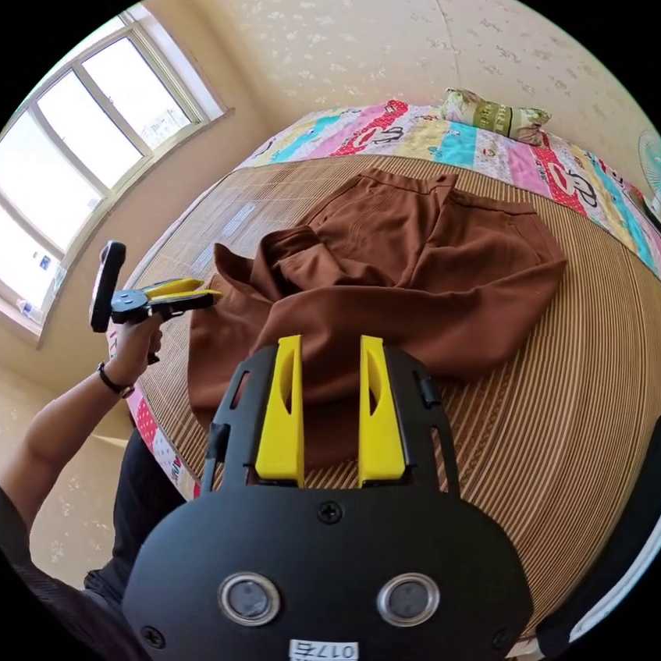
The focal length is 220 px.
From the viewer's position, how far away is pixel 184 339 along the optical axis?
454 millimetres

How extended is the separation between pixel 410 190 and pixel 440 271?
0.269 metres

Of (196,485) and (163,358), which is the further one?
(163,358)

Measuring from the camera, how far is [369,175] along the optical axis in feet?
1.600

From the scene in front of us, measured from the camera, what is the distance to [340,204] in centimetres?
46.3

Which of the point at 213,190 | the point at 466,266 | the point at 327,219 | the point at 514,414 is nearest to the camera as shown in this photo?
the point at 514,414

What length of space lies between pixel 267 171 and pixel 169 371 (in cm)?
84.0

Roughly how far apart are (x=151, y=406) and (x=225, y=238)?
1.697ft

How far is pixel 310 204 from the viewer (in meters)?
0.527

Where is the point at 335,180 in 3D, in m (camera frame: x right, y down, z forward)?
(0.016, -0.435, 0.553)

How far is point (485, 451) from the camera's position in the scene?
0.671 feet

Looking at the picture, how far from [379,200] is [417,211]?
0.105 m

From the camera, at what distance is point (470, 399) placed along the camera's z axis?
0.240 m

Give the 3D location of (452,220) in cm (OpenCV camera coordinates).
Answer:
(22.7, -21.0, 34.6)

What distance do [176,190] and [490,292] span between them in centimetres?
179.3

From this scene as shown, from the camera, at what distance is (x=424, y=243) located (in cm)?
34.2

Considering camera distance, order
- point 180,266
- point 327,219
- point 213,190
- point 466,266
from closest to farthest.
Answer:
point 466,266 → point 327,219 → point 180,266 → point 213,190

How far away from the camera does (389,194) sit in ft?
1.464

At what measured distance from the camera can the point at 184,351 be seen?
436 mm

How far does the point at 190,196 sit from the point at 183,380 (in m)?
1.505

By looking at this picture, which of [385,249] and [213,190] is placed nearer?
[385,249]

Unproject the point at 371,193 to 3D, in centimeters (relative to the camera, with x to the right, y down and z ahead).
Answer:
(10.0, -33.4, 46.9)
